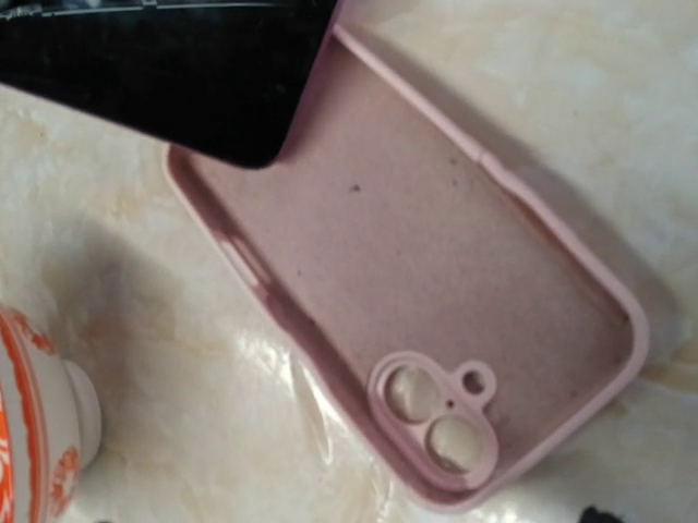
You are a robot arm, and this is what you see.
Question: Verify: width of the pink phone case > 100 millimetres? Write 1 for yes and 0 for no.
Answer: 0

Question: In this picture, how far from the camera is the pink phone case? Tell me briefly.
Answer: Its depth is about 156 millimetres.

